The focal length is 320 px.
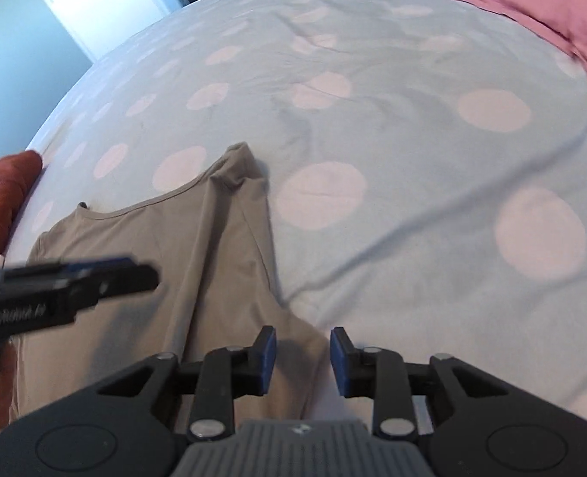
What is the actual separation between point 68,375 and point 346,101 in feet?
1.273

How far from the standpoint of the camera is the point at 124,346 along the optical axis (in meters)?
0.231

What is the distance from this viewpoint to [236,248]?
23.8 cm

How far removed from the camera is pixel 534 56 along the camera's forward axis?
253 millimetres

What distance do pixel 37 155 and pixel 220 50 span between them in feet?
1.584

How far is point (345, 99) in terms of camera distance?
0.987ft

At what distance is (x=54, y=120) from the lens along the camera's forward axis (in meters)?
0.889

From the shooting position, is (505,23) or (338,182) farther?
(505,23)

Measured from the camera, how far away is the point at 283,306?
0.667ft

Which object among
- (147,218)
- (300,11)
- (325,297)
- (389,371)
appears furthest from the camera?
(300,11)

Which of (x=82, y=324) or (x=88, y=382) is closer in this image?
(x=88, y=382)

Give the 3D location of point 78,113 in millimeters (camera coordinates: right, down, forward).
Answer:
(-617, -369, 723)

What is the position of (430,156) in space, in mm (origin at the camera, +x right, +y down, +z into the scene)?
(104, -64, 227)

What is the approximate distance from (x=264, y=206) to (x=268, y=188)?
2.5 centimetres

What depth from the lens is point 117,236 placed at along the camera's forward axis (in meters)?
0.312

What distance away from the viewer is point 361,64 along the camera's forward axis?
1.086 feet

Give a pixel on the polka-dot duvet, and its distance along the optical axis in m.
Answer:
(396, 110), 0.268 m

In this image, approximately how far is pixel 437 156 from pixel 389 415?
214 millimetres
